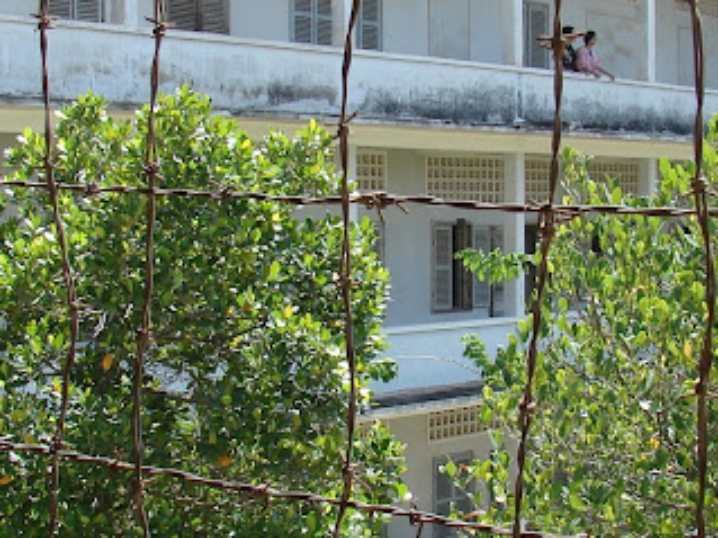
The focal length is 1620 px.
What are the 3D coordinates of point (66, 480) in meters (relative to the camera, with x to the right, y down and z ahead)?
(-1.07, 0.78, 5.93)

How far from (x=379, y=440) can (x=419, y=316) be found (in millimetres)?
9424

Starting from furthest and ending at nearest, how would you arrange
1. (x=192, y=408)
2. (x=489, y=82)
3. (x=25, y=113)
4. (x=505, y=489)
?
(x=489, y=82) > (x=25, y=113) > (x=192, y=408) > (x=505, y=489)

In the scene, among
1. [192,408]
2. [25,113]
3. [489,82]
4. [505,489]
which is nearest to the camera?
[505,489]

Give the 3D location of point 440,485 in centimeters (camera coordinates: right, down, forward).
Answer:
(77, 206, 1535)

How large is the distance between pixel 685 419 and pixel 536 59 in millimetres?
11709

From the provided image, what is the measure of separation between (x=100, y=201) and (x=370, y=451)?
141 centimetres

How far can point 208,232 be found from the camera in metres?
6.02

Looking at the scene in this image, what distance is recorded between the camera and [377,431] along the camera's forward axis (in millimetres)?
5957

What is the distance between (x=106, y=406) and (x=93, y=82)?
560 centimetres

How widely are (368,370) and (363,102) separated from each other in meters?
7.14

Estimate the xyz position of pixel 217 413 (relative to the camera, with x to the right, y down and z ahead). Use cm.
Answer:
(-52, 53, 599)

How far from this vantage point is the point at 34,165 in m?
6.06

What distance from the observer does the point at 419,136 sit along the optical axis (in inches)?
556

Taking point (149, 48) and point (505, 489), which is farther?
point (149, 48)

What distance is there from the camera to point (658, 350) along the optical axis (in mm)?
5502

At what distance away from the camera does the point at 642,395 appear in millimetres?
5542

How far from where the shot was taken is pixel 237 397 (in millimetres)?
6025

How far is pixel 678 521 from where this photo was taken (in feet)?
16.9

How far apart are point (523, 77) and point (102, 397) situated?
9213 millimetres

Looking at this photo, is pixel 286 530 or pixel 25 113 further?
pixel 25 113

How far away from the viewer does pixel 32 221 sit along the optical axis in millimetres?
6438

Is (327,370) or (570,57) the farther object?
(570,57)
